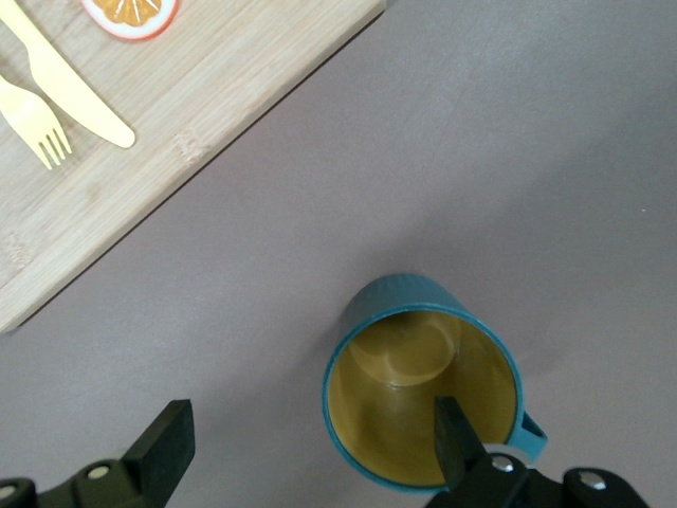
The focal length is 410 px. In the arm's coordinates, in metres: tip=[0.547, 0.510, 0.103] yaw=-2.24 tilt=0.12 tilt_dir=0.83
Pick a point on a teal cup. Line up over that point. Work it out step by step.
Teal cup: at (423, 398)
Spot straight below the gripper: (316, 399)
Offset right in the picture ~ 0.051 m
Offset up in the picture ~ -0.035 m
Picture right, in the arm's axes = (cos(yaw), sin(yaw)) = (cos(-2.24), sin(-2.24)) = (-0.620, -0.784)
Picture up, in the arm's axes = (-sin(yaw), cos(yaw)) = (0.784, -0.620)
Move = offset right * picture right + offset up * picture up = 0.051 * (-0.620, -0.784) + (-0.035) * (0.784, -0.620) = (-0.059, -0.018) m
Goal = tip + move = (0.547, 0.510) + (-0.059, -0.018) = (0.488, 0.492) m
Distance to move = sqrt((-0.059)**2 + (-0.018)**2) = 0.062 m
Already lined up (within 0.02 m)? 0.062 >= 0.02, so no
